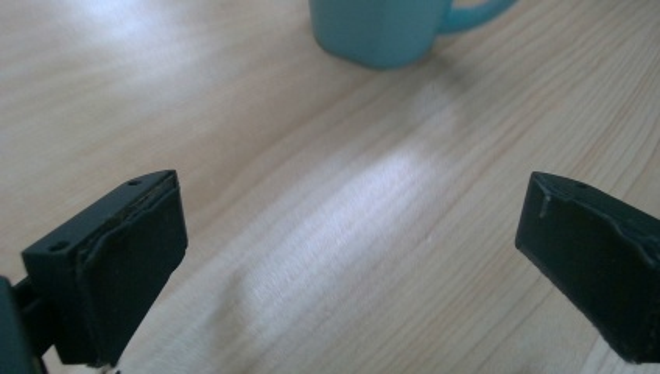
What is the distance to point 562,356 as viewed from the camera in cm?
11.6

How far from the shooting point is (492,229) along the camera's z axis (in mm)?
139

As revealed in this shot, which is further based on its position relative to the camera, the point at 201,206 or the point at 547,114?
the point at 547,114

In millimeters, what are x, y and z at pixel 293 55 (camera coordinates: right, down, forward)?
(-20, -73, 186)

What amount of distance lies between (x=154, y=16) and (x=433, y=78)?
166 millimetres

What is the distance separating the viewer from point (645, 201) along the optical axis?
148mm

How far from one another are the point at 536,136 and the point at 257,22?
165 millimetres

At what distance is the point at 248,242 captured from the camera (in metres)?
0.132

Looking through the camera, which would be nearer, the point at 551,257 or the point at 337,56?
the point at 551,257

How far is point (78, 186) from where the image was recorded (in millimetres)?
141

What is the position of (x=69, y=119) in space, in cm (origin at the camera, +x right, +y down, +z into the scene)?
(-12.3, -3.2, 15.9)

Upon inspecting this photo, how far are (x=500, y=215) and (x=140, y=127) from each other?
0.547 feet

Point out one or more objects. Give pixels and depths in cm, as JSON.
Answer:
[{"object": "mug", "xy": [389, 27], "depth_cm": 16.4}]

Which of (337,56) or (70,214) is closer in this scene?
(70,214)

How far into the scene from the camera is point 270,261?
0.129 metres

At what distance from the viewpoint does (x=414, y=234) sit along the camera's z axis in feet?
0.448

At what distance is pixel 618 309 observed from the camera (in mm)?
66

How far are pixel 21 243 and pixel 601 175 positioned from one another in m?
0.246
